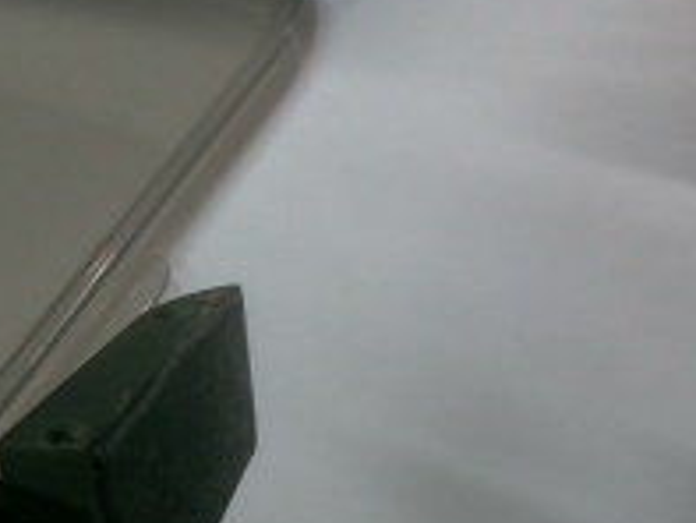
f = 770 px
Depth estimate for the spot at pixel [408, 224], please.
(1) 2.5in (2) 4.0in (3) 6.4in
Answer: 3
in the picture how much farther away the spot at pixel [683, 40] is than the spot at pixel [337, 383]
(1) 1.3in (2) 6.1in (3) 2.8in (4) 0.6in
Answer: 1
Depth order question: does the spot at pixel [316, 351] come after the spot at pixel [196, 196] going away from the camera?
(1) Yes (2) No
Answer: 2
